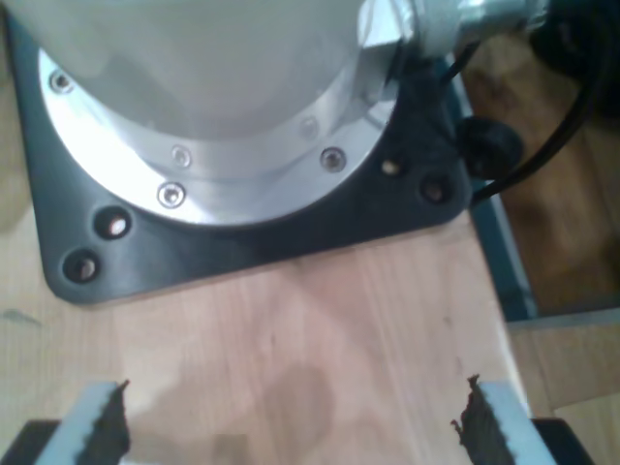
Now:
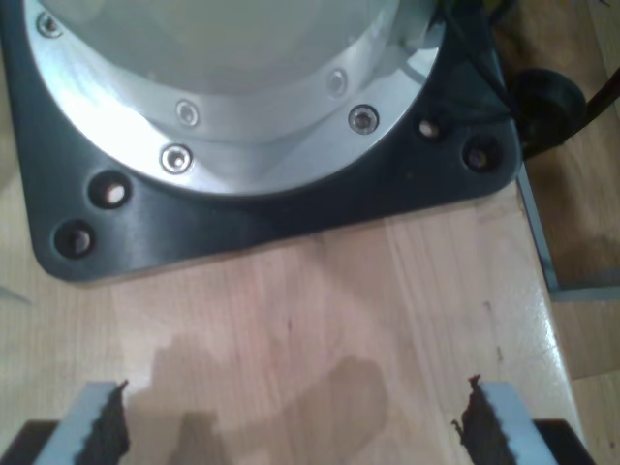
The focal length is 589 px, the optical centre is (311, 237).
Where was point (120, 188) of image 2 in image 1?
[122, 221]
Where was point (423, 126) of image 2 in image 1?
[386, 165]
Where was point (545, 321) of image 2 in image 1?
[499, 333]
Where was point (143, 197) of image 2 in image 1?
[142, 228]
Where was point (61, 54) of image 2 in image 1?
[71, 107]
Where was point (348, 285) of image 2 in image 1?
[323, 304]
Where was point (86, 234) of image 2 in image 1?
[91, 262]
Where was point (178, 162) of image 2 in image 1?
[173, 198]
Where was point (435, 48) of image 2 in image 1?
[392, 101]
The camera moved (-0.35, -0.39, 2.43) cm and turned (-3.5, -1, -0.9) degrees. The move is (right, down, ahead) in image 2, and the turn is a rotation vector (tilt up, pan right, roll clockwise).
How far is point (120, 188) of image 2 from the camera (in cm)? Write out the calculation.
Same point in image 1: (122, 221)
Lens distortion: small
With the camera's turn undone = (122, 221) rotated by (3.5, 1, 0.9) degrees = (133, 182)
Disparity in x = 133 − 120 = 13 px
Pixels from centre = 133 − 311 = -178 px
Depth = (focal length × move right − pixels from centre × move ahead) ÷ disparity = (589 × (-0.35) − (-178) × 2.43) ÷ 13 = (-206.15 − (-432.54)) ÷ 13 = 226.39 ÷ 13 = 17.4 cm
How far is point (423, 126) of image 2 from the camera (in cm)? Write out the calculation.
Same point in image 1: (386, 165)
Lens distortion: small
With the camera's turn undone = (386, 165) rotated by (3.5, 1, 0.9) degrees = (399, 129)
Disparity in x = 399 − 423 = -24 px
Pixels from centre = 399 − 311 = 88 px
Depth = (focal length × move right − pixels from centre × move ahead) ÷ disparity = (589 × (-0.35) − 88 × 2.43) ÷ (-24) = (-206.15 − 213.84) ÷ (-24) = -419.99 ÷ (-24) = 17.5 cm
